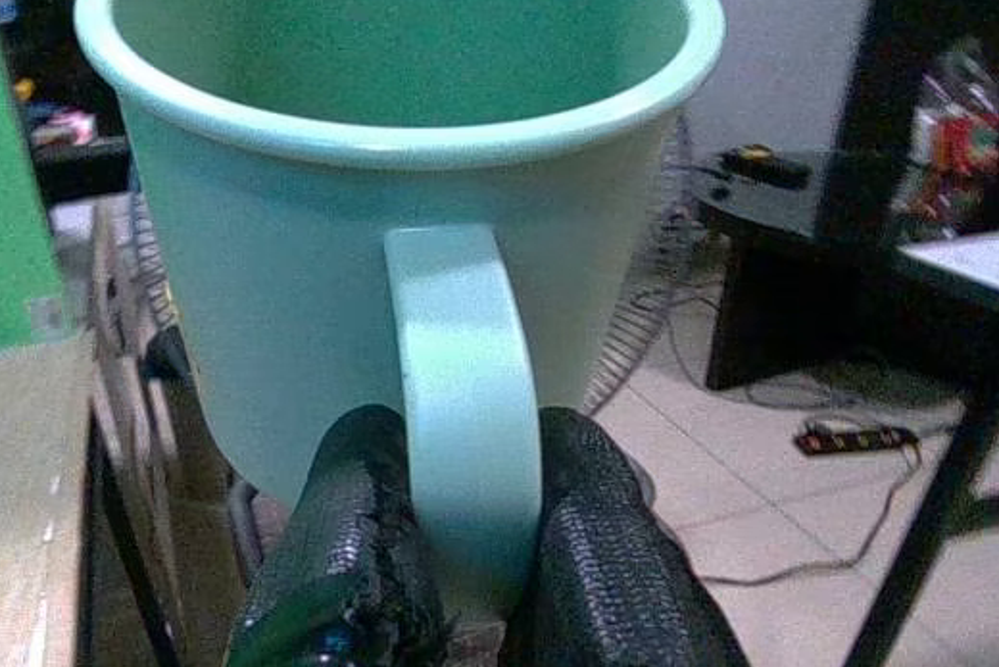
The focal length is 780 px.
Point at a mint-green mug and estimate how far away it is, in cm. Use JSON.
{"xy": [400, 177], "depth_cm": 7.9}
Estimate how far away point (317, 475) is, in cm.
8.0
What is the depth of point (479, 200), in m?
0.082
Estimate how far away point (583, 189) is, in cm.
8.7
